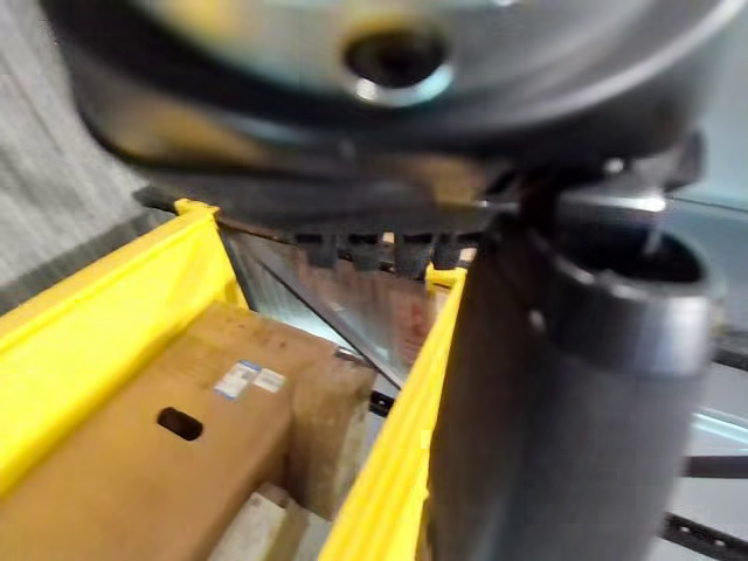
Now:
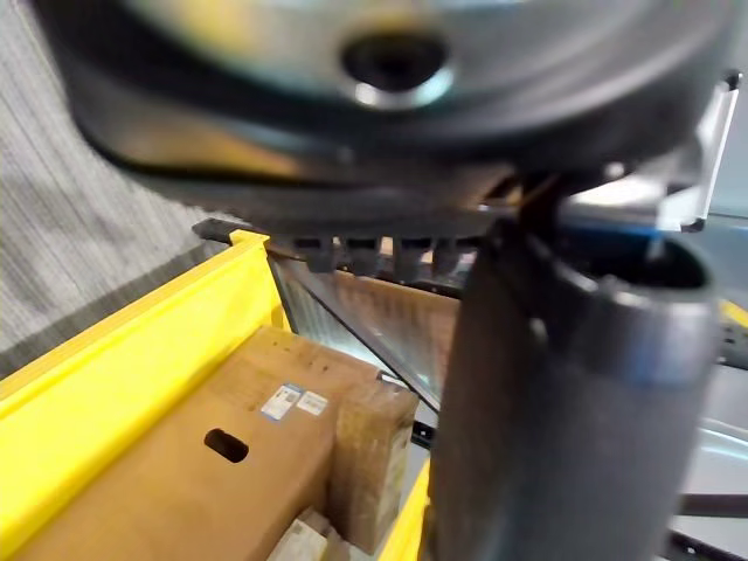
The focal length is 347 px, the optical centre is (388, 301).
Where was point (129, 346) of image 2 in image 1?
[66, 324]
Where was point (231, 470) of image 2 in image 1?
[186, 448]
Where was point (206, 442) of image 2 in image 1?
[158, 420]
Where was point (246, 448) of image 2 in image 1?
[200, 426]
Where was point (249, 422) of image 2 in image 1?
[203, 400]
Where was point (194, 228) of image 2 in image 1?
[134, 194]
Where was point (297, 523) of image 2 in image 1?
[255, 496]
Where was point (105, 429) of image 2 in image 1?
[47, 411]
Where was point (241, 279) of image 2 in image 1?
[190, 253]
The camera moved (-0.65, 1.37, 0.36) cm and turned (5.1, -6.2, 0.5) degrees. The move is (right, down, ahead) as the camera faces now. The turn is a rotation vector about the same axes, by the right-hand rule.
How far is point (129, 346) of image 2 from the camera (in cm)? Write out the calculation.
Match in image 1: (66, 324)
Lens distortion: small
Corrected for the turn = (66, 324) rotated by (-5.1, 6.2, -0.5) degrees = (127, 354)
Shift in y = 354 - 346 = 8 px, too small to triangulate
Estimated depth: about 51.4 cm
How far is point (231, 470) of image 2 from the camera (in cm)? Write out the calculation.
Match in image 1: (186, 448)
Lens distortion: small
Corrected for the turn = (186, 448) rotated by (-5.1, 6.2, -0.5) degrees = (228, 478)
Shift in y = 478 - 470 = 8 px, too small to triangulate
Estimated depth: about 47.6 cm
